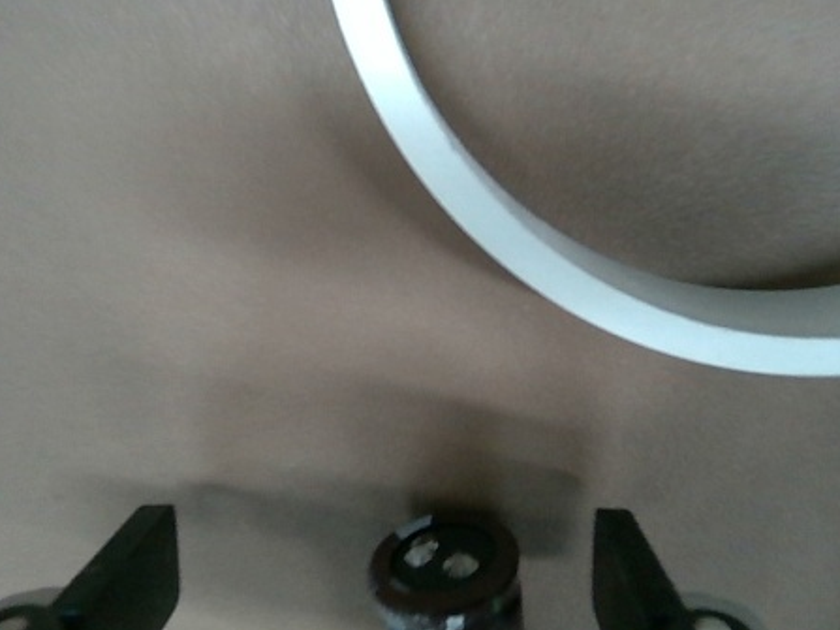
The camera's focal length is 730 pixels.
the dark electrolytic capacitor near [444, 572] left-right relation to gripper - Right.
